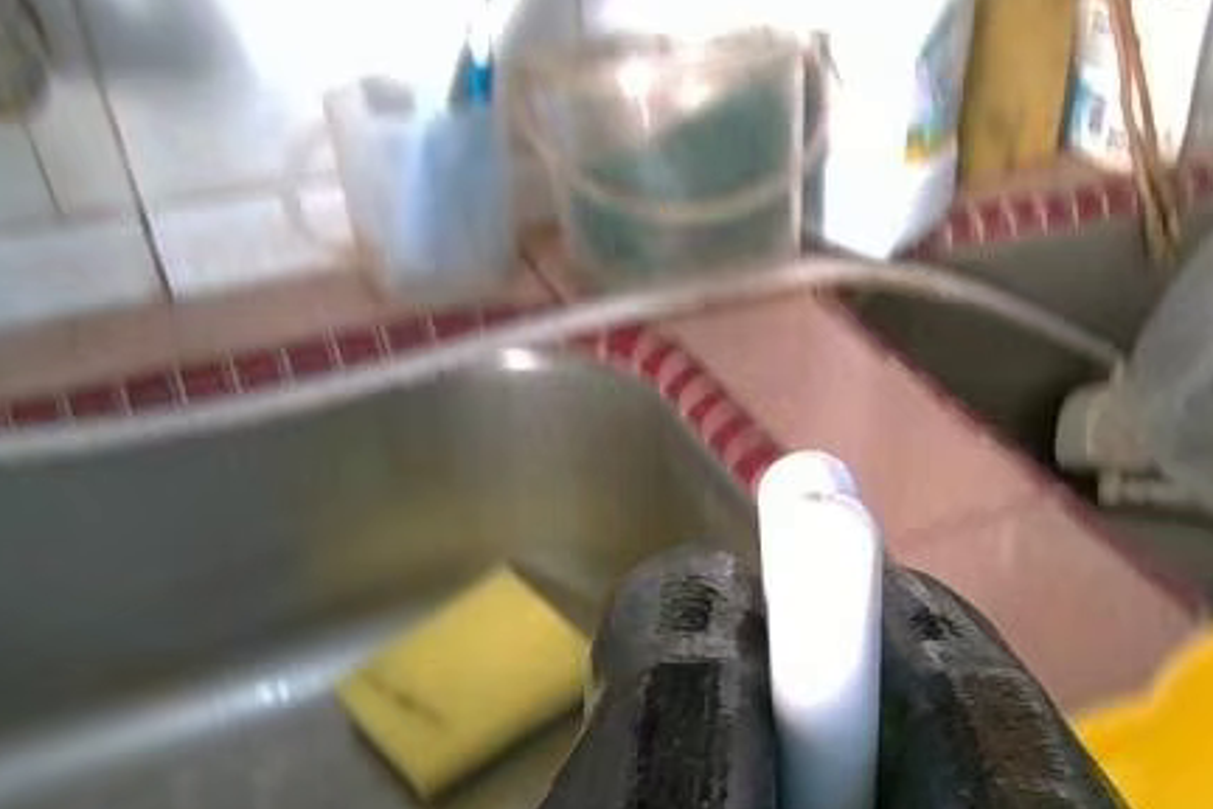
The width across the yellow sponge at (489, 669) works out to 9.2 centimeters.
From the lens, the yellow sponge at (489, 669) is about 47.5 centimeters away.
